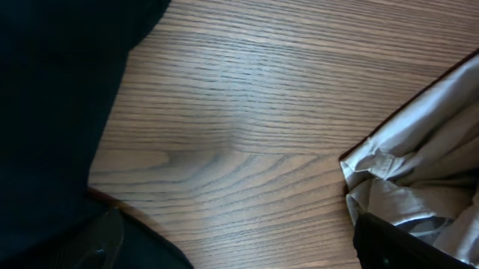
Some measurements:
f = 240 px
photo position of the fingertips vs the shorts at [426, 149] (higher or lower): Lower.
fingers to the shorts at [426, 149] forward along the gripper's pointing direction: 12.6 centimeters.
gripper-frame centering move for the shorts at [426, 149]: 17.5 centimeters to the right, 3.9 centimeters down.
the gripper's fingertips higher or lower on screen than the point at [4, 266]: Higher.
